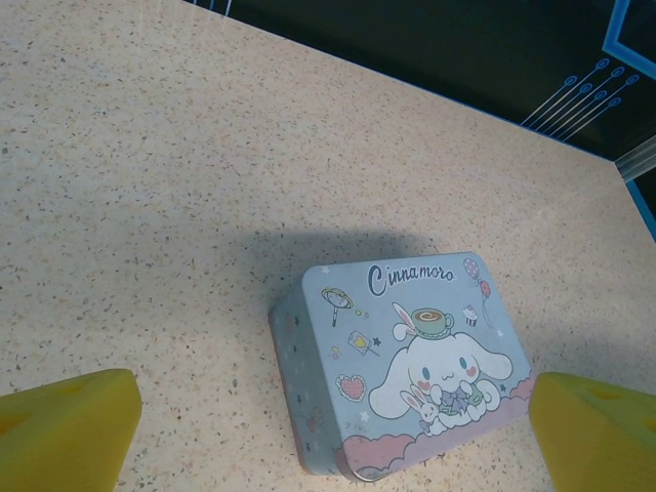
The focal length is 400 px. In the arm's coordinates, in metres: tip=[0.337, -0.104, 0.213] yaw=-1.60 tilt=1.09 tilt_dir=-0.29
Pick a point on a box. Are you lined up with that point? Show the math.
Box: pixel (410, 359)
Spot straight below the gripper: (188, 451)
Error right in the picture ≈ 0.117 m
Error up in the picture ≈ 0.054 m
Picture right, in the arm's axes = (cos(yaw), sin(yaw)) = (cos(-1.60), sin(-1.60)) = (-0.029, -1.000)
Picture up, in the arm's axes = (-sin(yaw), cos(yaw)) = (1.000, -0.029)
Move = error right × picture right + error up × picture up = 0.117 × (-0.029, -1.000) + 0.054 × (1.000, -0.029) = (0.051, -0.119) m
Goal = tip + move = (0.337, -0.104) + (0.051, -0.119) = (0.388, -0.223) m
Length of the move = √(0.051² + (-0.119)²) = 0.129 m
Lined up (within 0.02 m)? 0.129 ≥ 0.02, so no
